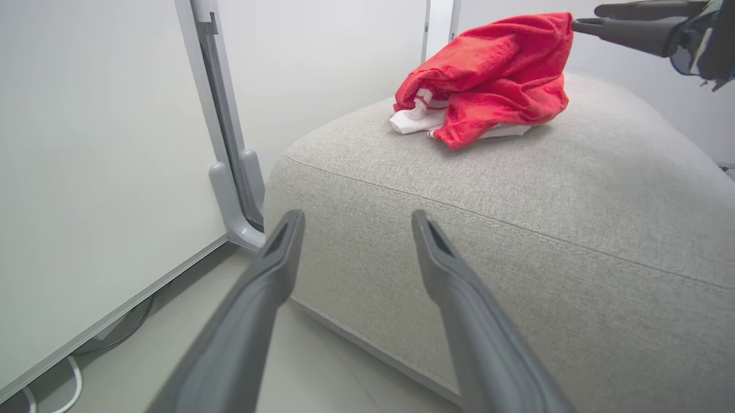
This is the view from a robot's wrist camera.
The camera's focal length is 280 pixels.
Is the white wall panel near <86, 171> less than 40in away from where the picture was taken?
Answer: yes
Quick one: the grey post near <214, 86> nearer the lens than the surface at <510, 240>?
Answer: no
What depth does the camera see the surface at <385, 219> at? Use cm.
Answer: 29.1cm
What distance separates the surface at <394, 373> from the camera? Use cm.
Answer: 45.6cm
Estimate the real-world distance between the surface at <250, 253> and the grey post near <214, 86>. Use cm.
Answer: 39.5cm
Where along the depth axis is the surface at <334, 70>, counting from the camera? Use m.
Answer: 0.846m
